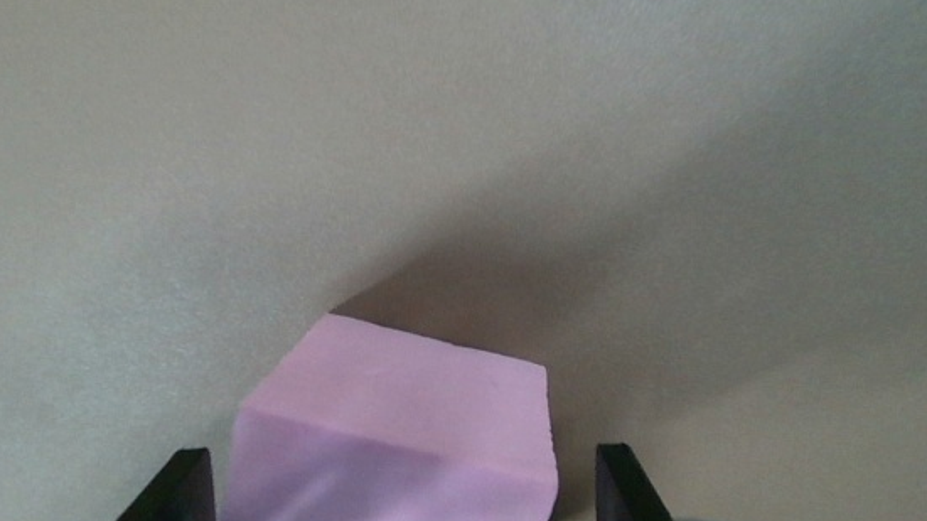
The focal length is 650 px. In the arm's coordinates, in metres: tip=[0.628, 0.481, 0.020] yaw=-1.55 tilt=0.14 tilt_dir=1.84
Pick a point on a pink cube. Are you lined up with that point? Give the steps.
Pink cube: at (396, 471)
Going straight down, the gripper lands at: (406, 455)
Offset right in the image ≈ 0.006 m
Offset up in the image ≈ 0.018 m (measured in the arm's xy plane; from this camera angle, the point appears below the landing spot)
Image right, in the arm's axes = (cos(yaw), sin(yaw)) = (cos(-1.55), sin(-1.55)) = (0.021, -1.000)
Image up, in the arm's axes = (-sin(yaw), cos(yaw)) = (1.000, 0.021)
Move = offset right × image right + offset up × image up = 0.006 × (0.021, -1.000) + 0.018 × (1.000, 0.021) = (0.018, -0.006) m
Target = tip + move = (0.628, 0.481) + (0.018, -0.006) = (0.646, 0.475) m
Distance to move = √(0.018² + (-0.006)²) = 0.019 m
Lined up (within 0.02 m)? 0.019 < 0.02, so yes
